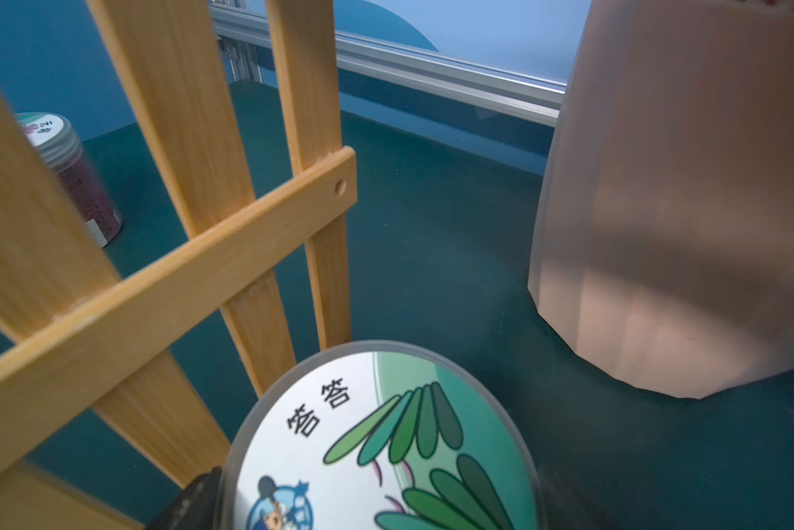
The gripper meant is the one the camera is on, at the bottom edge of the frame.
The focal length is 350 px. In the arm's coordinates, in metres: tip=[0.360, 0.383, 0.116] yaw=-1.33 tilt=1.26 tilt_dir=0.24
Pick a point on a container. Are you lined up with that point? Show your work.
Container: at (50, 132)
Where the gripper would land if it went straight down: (368, 497)
Offset right in the picture ≈ -0.240 m
Offset up in the picture ≈ 0.232 m
Picture right, in the arm's axes = (cos(yaw), sin(yaw)) = (cos(-1.33), sin(-1.33)) = (0.238, -0.971)
Picture up, in the arm's axes = (-sin(yaw), cos(yaw)) = (0.971, 0.238)
Move = offset right · picture right + offset up · picture up = -0.240 · (0.238, -0.971) + 0.232 · (0.971, 0.238) = (0.168, 0.288) m
New position = tip + move = (0.360, 0.383) + (0.168, 0.288) = (0.528, 0.671) m
Length of the move = √(0.168² + 0.288²) = 0.333 m
Lined up (within 0.02 m)? 0.333 ≥ 0.02, so no
